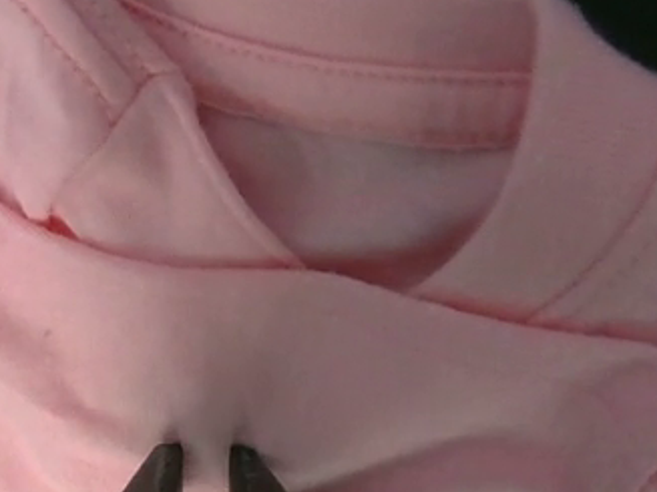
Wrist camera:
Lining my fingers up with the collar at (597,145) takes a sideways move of 0.049 m to the right.
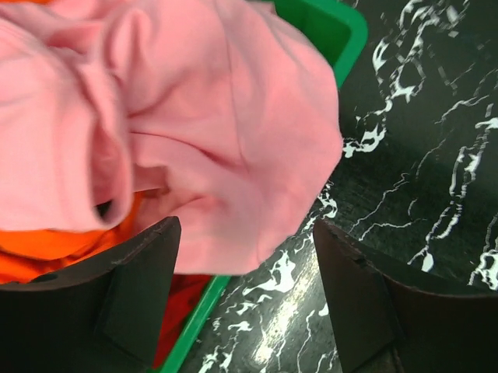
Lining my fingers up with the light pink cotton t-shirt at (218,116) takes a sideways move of 0.018 m to the left.
